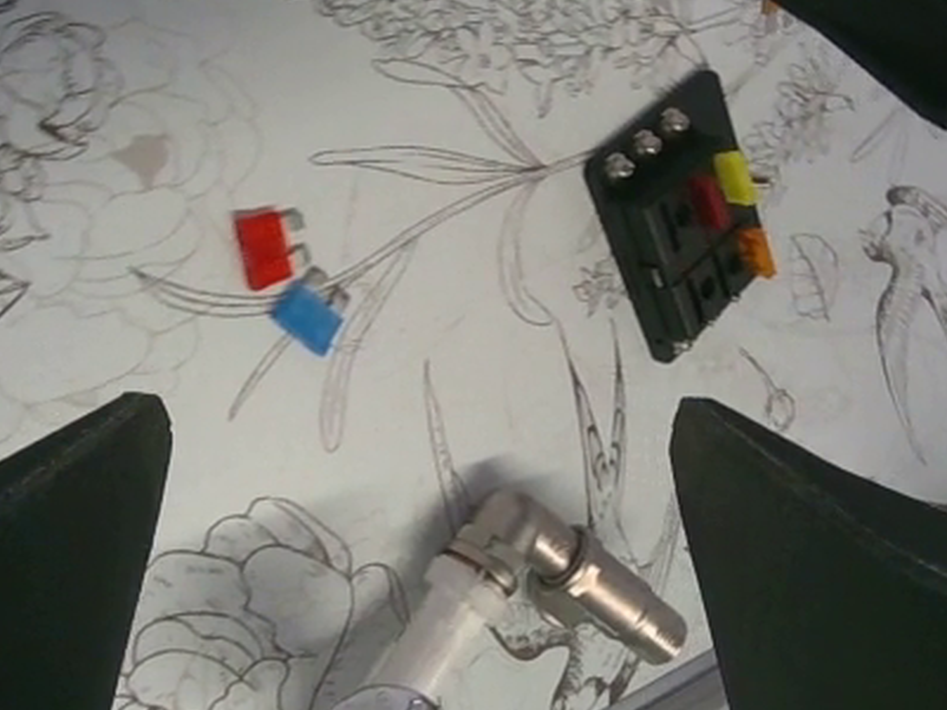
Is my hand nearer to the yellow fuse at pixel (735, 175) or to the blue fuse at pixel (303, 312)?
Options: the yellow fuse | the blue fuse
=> the blue fuse
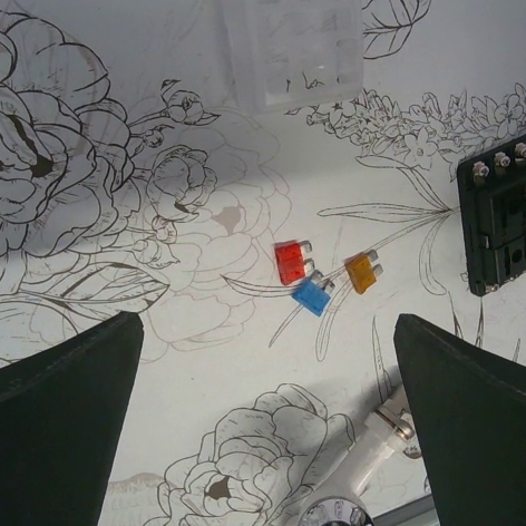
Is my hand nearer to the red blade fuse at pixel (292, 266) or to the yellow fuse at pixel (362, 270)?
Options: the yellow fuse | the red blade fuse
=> the red blade fuse
